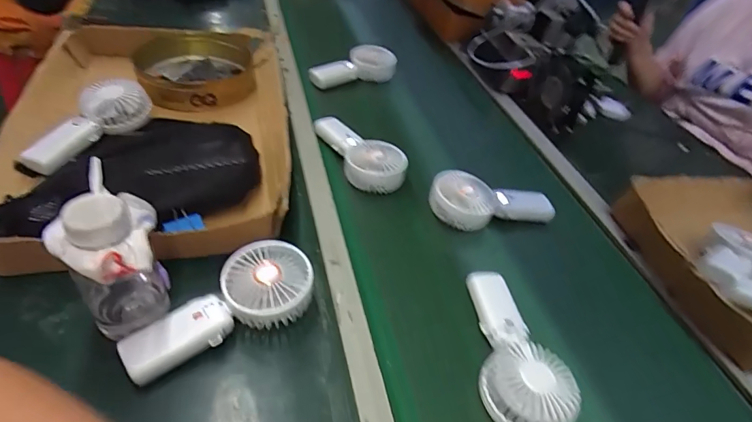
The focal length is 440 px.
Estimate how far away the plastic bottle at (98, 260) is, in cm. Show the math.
Edge pixels: (79, 195), (161, 318)
Actual size: about 12.9 cm
Size in the image = sqrt((161 - 79)^2 + (318 - 195)^2) = 148 px
Distance from the camera = focal length * actual size / size in the image = 440 * 12.9 / 148 = 38.4 cm
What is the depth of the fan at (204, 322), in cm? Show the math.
Edge pixels: (117, 349), (312, 265)
Actual size: about 21.2 cm
Size in the image = sqrt((312 - 117)^2 + (349 - 265)^2) = 212 px
Distance from the camera = focal length * actual size / size in the image = 440 * 21.2 / 212 = 44.0 cm
